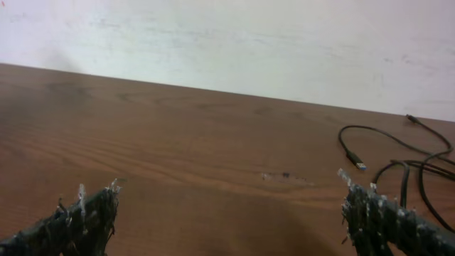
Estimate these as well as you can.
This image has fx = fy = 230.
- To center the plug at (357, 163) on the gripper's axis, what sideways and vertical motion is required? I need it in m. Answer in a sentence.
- The alignment correction needed for the plug at (357, 163) in the gripper frame is 0.225 m to the right and 0.150 m down.
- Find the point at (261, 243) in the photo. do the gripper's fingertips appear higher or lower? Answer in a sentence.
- In the photo, the gripper's fingertips appear higher than the point at (261, 243).
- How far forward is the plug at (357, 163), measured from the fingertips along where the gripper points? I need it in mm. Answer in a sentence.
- The axial distance from the jaws to the plug at (357, 163) is 263 mm.
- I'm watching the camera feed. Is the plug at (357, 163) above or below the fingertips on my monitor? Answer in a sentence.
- In the photo, the plug at (357, 163) is above the fingertips.
